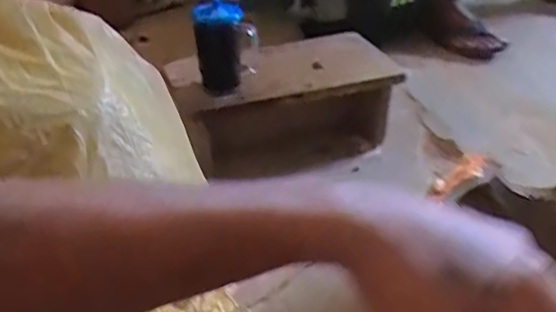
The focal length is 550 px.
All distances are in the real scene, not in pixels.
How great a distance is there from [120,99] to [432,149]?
2.345 ft

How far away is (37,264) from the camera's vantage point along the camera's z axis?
0.24 metres

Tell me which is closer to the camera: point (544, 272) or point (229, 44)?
point (544, 272)

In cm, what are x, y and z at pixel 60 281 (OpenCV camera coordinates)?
(-9.5, 5.5, 24.3)

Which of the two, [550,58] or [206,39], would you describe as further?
[550,58]

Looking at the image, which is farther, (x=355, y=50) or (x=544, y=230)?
(x=355, y=50)

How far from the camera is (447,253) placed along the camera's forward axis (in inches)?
9.48

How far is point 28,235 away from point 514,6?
169.9 cm

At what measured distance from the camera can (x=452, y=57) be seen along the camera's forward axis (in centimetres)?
131.9

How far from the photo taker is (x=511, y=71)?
49.94 inches

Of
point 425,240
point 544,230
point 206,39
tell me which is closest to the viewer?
point 425,240

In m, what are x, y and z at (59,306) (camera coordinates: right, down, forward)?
(-0.098, 0.068, 0.249)

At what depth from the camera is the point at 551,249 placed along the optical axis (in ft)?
2.34

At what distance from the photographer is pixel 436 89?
1272 mm

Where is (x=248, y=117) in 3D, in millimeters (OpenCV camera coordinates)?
(-47, -62, 889)

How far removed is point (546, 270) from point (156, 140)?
1.312 ft

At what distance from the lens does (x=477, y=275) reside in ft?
0.78

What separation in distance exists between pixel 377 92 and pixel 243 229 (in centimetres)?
75.3

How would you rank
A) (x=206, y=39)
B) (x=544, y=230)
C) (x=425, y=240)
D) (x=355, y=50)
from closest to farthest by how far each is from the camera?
1. (x=425, y=240)
2. (x=544, y=230)
3. (x=206, y=39)
4. (x=355, y=50)

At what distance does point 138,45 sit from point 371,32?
0.62m

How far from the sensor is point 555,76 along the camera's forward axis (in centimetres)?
124.3

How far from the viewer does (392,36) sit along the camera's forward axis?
1309mm

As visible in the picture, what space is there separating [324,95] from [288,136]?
0.10 metres
